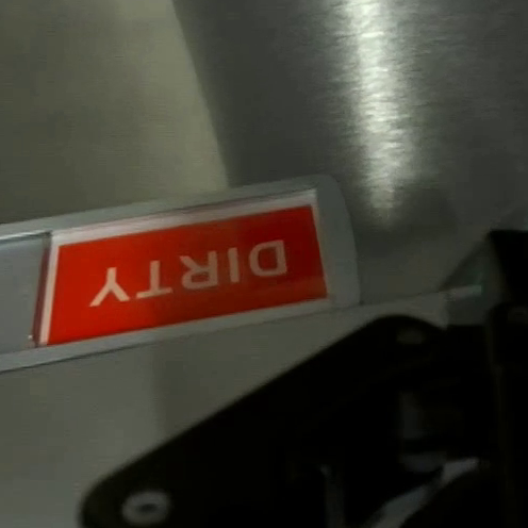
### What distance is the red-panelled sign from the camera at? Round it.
approx. 22 cm

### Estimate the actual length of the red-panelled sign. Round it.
approx. 8 cm

